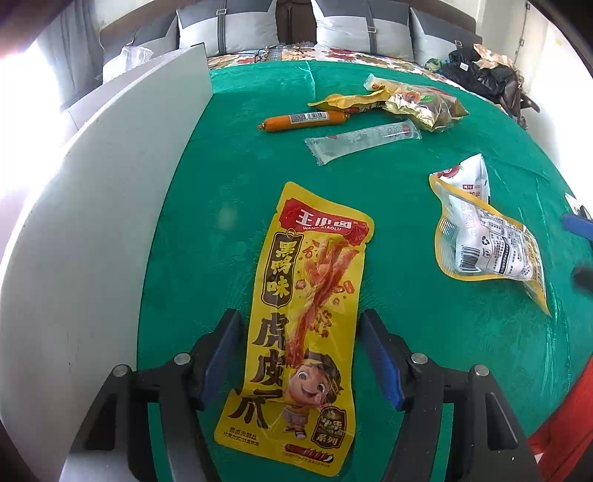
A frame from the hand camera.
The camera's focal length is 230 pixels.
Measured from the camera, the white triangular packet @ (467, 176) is 142 millimetres away.
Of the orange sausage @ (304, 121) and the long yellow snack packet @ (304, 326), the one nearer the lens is the long yellow snack packet.
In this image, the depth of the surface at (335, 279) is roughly 125 millimetres.
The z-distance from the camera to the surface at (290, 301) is 118 millimetres.
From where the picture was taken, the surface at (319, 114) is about 208 millimetres away.
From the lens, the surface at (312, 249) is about 135 millimetres away.
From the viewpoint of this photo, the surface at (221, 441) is 80 millimetres away.
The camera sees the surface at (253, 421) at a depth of 88 millimetres.
